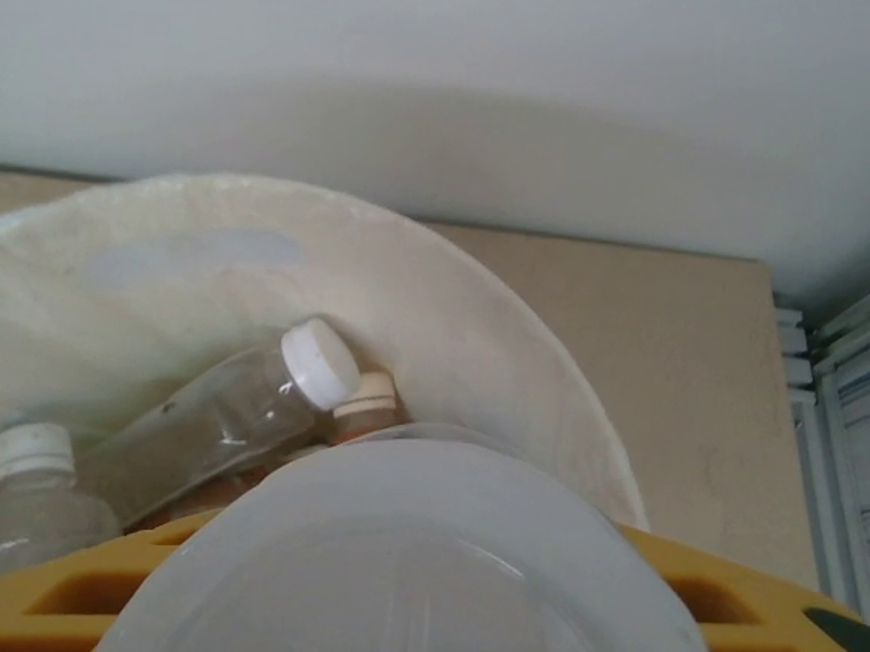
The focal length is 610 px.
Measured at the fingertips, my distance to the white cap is 6.9 inches.
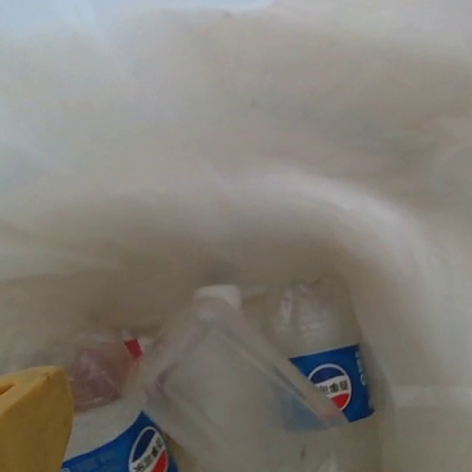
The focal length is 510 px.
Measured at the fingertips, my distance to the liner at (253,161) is 5.2 inches.
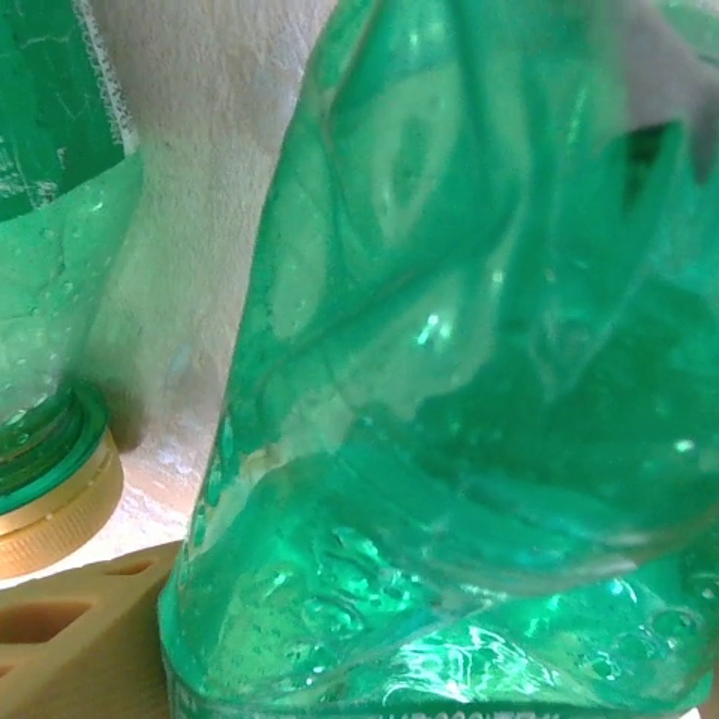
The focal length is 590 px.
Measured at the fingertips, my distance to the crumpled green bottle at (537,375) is 1.6 inches.
